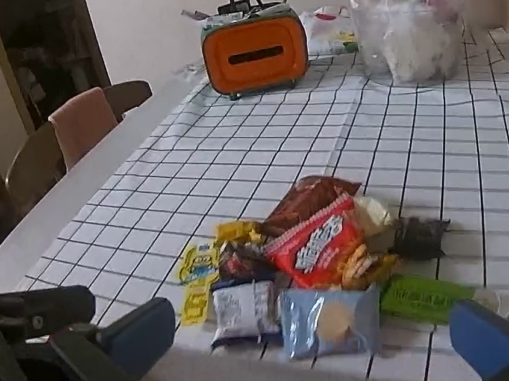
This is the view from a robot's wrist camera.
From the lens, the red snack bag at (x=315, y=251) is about 0.41 m away.
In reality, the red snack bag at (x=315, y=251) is 0.08 m wide.
